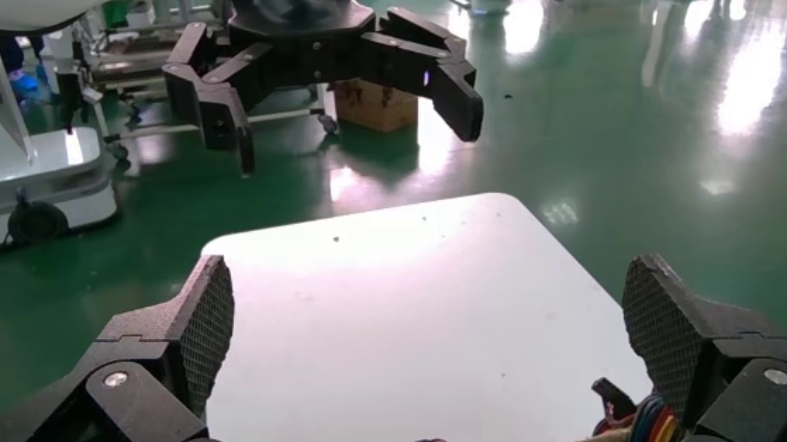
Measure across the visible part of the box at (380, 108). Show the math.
Physical size ≈ 45.4 cm
Opposite edges: (335, 96), (417, 118)
Size in the image = √((417 − 335)² + (118 − 96)²) = 85 px
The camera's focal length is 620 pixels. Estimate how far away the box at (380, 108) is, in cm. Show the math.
Distance from the camera = focal length × physical size / size in the image = 620 × 45.4 / 85 = 331.2 cm
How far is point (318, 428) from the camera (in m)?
0.697
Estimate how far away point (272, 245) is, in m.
1.015
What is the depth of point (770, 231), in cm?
232.3
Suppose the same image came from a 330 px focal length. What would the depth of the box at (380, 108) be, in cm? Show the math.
Distance from the camera = focal length × physical size / size in the image = 330 × 45.4 / 85 = 176.3 cm
